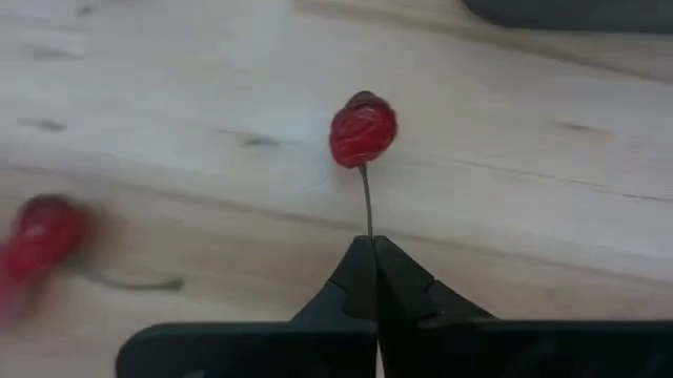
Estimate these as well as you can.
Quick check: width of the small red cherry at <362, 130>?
Around 23 mm, I'd say.
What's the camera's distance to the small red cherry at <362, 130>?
About 102 mm from the camera.
